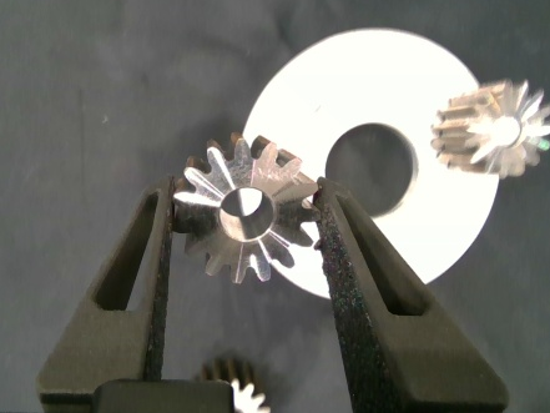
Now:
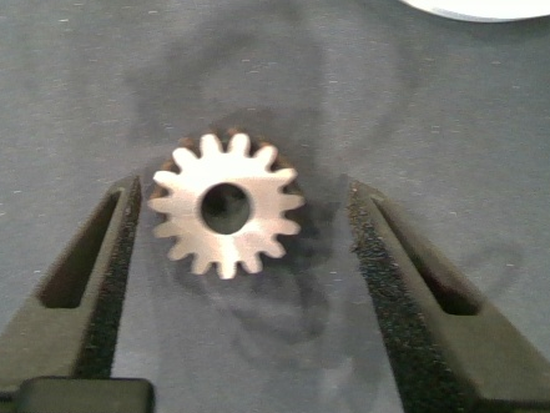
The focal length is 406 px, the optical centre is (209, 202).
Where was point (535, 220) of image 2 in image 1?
hidden
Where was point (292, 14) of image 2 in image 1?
[258, 297]
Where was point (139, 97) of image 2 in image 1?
[174, 345]
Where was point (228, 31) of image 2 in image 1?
[224, 308]
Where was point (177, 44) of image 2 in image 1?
[195, 316]
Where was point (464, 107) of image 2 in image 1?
hidden
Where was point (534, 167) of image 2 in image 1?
hidden
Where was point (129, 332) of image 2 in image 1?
out of view
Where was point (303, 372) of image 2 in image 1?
out of view
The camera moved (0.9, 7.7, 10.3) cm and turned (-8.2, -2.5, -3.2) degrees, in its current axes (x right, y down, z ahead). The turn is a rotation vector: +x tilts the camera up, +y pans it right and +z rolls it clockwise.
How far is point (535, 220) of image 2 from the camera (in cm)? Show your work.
Match in image 1: hidden, so can't triangulate
Depth ~ 13.9 cm
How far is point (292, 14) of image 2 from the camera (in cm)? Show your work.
Match in image 1: (258, 297)
Lens distortion: small
Corrected for the turn = (258, 297) rotated by (8.2, 2.5, 3.2) degrees = (271, 241)
Parallax in y = 241 - 14 = 227 px
Pixels from centre = 241 - 202 = 39 px
Depth = (focal length * move down - pixels from centre * move ahead) / parallax = (406 * 7.7 - 39 * 10.3) / 227 = (3126.2 - 401.7) / 227 = 2724.5 / 227 = 12.0 cm
